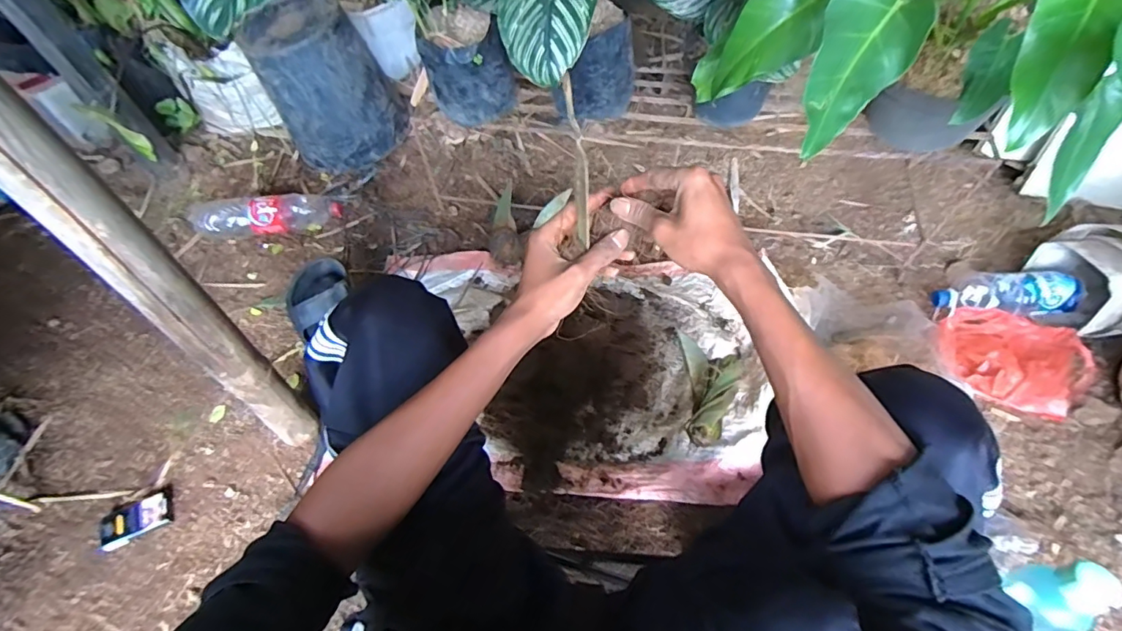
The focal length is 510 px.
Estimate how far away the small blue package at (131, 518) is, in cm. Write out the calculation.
Endpoints: (99, 535), (173, 499)
Physical span ≈ 13.3 cm
Span in the image = √((173 − 99)² + (535 − 499)²) = 82 px
Distance = focal length × physical span ÷ span in the image = 510 × 13.3 ÷ 82 = 82.7 cm
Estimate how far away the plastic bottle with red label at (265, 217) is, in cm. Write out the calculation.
Endpoints: (188, 220), (342, 208)
Physical span ≈ 37.6 cm
Span in the image = √((342 − 188)² + (220 − 208)²) = 154 px
Distance = focal length × physical span ÷ span in the image = 510 × 37.6 ÷ 154 = 124.5 cm
